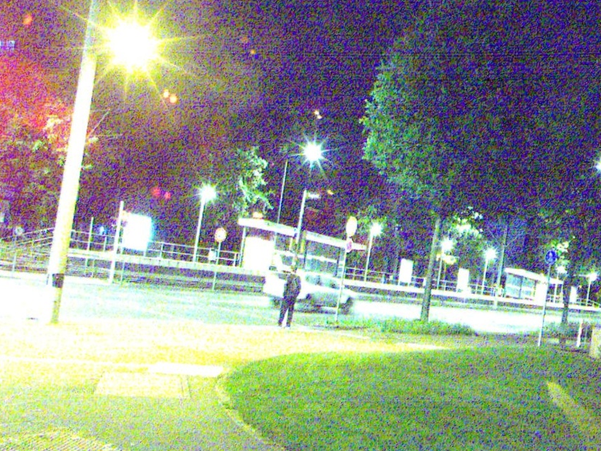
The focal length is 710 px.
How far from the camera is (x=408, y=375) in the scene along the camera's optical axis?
796 centimetres

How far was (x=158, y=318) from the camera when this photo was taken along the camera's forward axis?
1961 centimetres

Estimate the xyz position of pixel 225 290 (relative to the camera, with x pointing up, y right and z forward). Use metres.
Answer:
(-3.15, -3.67, 36.43)

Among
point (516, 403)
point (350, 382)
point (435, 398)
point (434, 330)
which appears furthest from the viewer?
point (434, 330)

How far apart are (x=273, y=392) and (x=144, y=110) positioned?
70121 mm

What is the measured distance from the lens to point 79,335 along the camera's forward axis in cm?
1271

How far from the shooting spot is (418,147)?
2365 centimetres

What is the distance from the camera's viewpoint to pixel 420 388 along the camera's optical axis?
7.16m

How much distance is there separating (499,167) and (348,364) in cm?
1513

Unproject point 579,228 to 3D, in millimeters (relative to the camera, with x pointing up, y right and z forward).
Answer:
(-82, 13878, 33619)

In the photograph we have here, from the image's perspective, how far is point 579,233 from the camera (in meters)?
33.5

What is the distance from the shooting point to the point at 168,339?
521 inches

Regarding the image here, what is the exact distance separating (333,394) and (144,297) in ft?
63.1

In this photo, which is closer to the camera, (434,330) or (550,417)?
(550,417)

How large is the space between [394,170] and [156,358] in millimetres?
17750

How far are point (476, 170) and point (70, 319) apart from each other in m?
12.9

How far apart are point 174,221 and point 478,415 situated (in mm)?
56184

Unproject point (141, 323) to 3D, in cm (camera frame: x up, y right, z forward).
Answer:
(-215, -352, 1657)

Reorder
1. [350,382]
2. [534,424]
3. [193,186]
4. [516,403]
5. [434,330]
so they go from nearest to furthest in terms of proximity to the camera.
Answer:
[534,424] → [516,403] → [350,382] → [434,330] → [193,186]

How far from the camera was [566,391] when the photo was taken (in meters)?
6.44

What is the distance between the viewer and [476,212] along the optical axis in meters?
26.0

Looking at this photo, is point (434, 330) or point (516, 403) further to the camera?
point (434, 330)

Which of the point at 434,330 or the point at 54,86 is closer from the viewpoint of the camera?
the point at 434,330
